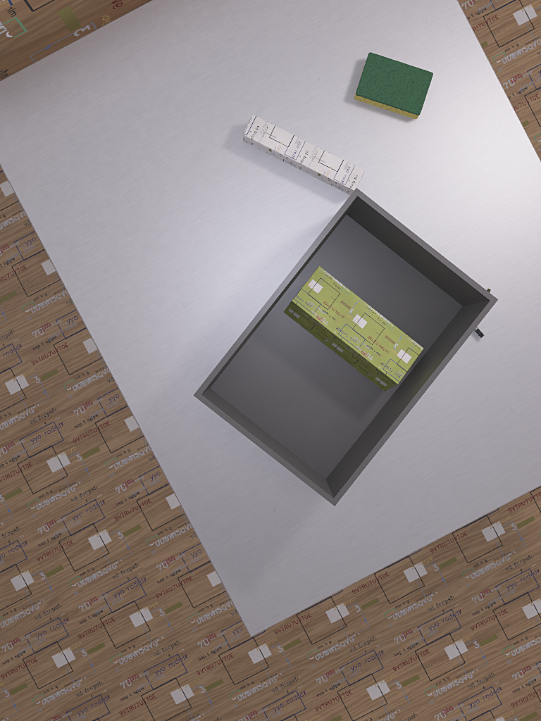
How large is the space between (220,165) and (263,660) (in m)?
1.28

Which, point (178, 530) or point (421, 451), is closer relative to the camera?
point (421, 451)

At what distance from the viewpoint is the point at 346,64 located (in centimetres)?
132.2

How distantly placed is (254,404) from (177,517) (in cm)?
78.2

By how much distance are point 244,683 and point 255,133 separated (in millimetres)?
1387

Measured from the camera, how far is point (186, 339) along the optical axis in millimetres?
1332

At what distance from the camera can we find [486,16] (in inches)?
78.33

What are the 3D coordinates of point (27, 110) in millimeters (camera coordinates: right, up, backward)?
(-398, 410, -1324)

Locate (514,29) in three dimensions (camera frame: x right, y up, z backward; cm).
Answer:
(60.2, 81.8, -199.0)

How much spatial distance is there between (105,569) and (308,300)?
109.6 cm

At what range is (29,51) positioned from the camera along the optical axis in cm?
135.0

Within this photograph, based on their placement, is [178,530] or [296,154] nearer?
[296,154]

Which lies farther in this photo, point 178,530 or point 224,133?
point 178,530

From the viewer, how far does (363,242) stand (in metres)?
1.32

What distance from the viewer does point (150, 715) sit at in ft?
6.64

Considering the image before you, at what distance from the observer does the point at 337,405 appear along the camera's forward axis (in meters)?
1.33

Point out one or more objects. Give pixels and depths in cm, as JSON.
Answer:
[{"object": "box", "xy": [353, 329], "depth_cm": 124.8}]

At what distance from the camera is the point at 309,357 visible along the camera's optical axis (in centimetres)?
132.9
